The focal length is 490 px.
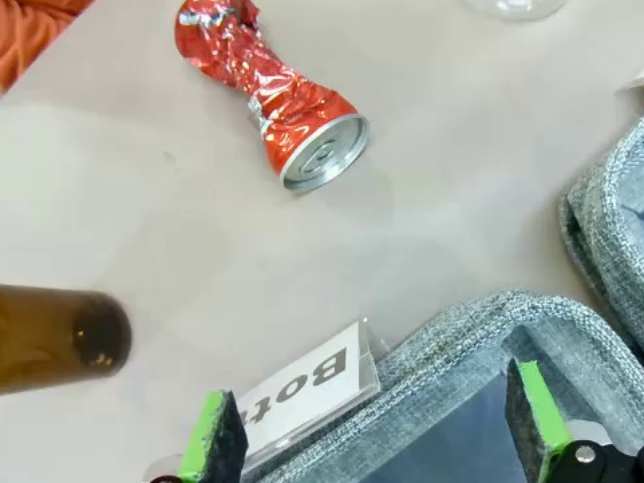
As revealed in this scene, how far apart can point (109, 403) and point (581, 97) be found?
33.8cm

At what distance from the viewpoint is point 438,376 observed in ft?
0.545

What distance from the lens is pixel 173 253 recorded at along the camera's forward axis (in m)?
0.279

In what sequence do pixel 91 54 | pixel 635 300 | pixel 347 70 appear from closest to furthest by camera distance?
pixel 635 300 → pixel 347 70 → pixel 91 54

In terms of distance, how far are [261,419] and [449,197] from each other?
0.146 metres

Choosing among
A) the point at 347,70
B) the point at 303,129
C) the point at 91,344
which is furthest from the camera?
the point at 347,70

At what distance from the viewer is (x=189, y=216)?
0.280 meters

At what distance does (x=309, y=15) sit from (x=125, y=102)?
0.135 meters

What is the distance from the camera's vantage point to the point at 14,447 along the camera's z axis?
0.292m

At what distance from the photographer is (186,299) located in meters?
0.273

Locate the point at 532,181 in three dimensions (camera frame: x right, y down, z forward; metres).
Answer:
(0.111, -0.033, 0.240)

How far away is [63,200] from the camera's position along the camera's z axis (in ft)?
0.996

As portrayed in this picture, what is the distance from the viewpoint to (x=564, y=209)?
0.754 feet

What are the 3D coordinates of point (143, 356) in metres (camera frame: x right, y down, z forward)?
(-0.108, 0.068, 0.275)

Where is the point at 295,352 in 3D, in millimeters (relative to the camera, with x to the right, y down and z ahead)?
(-15, 59, 256)

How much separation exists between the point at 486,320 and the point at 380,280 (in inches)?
3.44

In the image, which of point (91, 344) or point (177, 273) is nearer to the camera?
point (91, 344)

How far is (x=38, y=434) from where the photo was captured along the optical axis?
287 millimetres

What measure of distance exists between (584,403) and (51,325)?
0.849 ft

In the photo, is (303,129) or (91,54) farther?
(91,54)

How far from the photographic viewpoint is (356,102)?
0.267 metres
